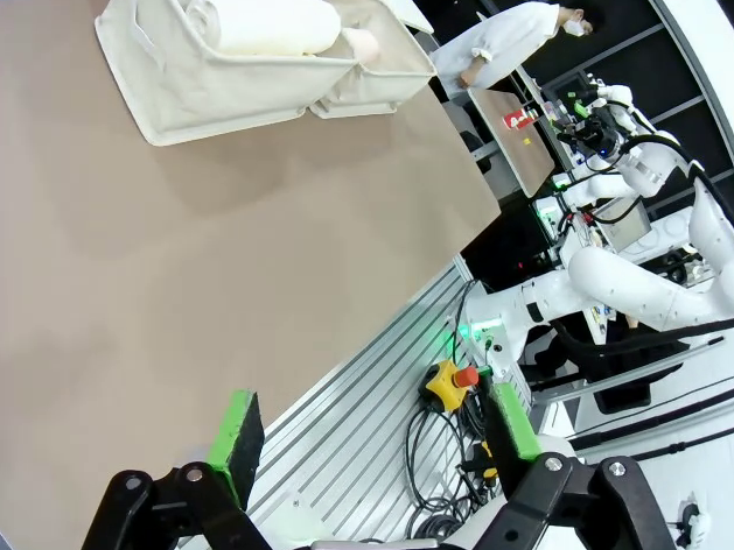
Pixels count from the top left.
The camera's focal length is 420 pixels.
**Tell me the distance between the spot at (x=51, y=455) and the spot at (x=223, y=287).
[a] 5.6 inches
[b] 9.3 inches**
[b]

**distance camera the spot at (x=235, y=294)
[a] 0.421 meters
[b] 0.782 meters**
[a]

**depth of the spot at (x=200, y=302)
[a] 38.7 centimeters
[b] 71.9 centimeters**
[a]

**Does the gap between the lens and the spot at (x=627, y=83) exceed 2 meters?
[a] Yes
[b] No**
[a]

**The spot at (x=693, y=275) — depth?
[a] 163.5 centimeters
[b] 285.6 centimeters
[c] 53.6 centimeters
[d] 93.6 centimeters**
[a]

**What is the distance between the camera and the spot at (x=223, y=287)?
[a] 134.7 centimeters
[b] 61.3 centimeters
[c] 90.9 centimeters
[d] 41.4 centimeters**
[d]

